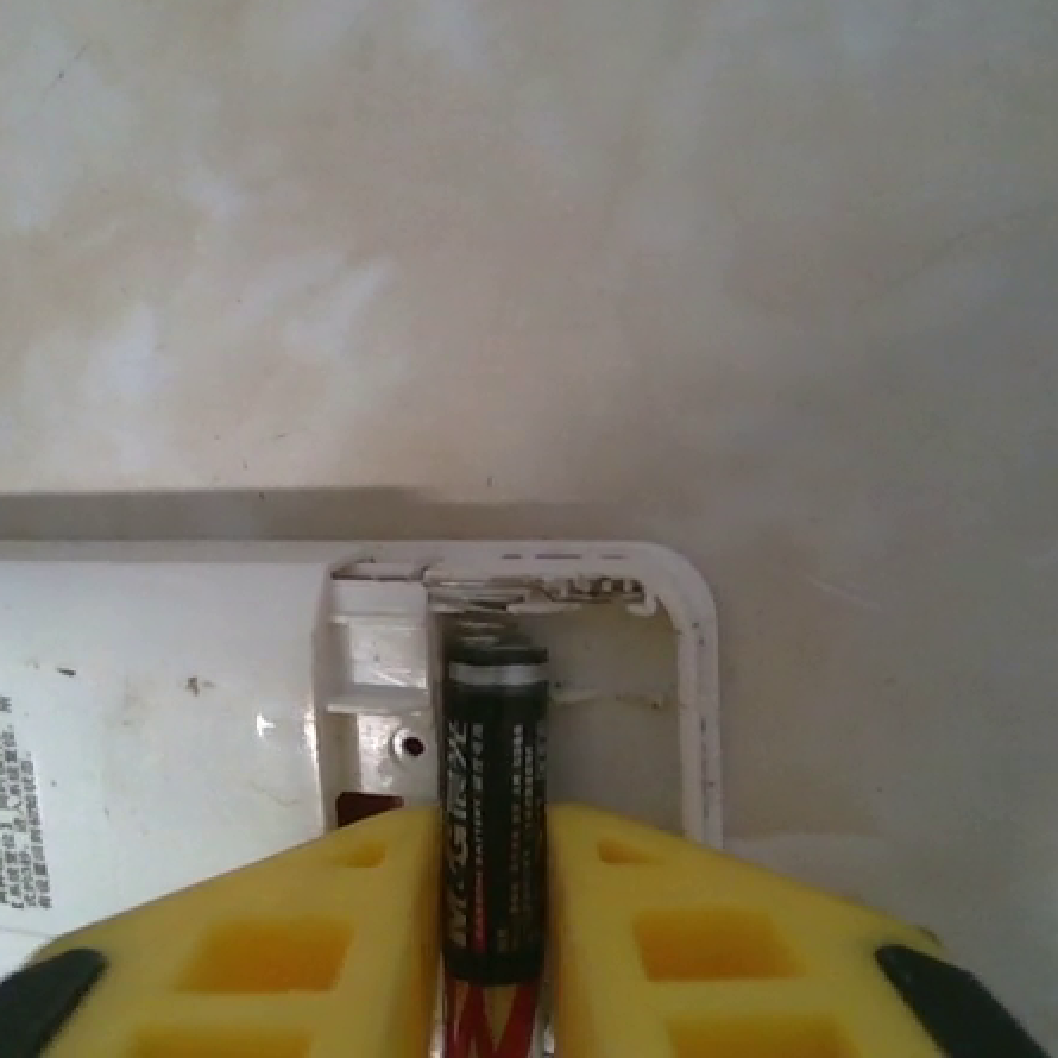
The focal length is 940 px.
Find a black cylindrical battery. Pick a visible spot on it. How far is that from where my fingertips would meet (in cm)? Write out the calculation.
Where the fingertips would meet: pixel (494, 850), depth ~ 9.3 cm
Black cylindrical battery: pixel (495, 690), depth ~ 8.5 cm
Forward = object depth - fingertip depth = 8.5 - 9.3 = -0.8 cm
Right of the fingertips ~ 0.0 cm
Down from the fingertips ~ -1.8 cm
Straight-line distance = sqrt(forward**2 + right**2 + down**2) = sqrt((-0.8)**2 + 0.0**2 + (-1.8)**2) = 2.0 cm
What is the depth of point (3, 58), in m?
0.115
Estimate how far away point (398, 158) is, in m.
0.100
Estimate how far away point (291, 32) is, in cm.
10.3
